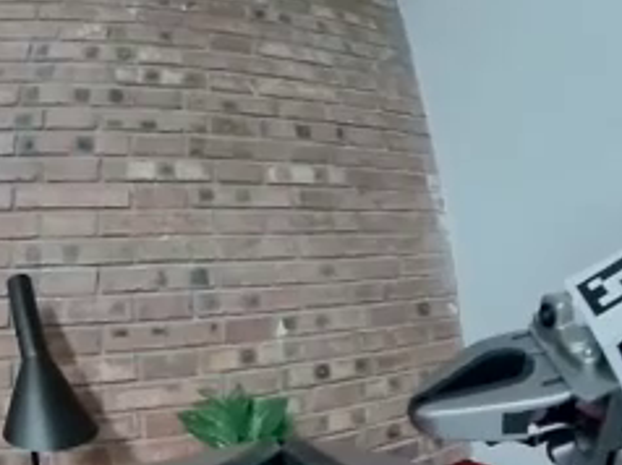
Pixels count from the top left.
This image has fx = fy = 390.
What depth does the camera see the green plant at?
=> 67.7 centimeters
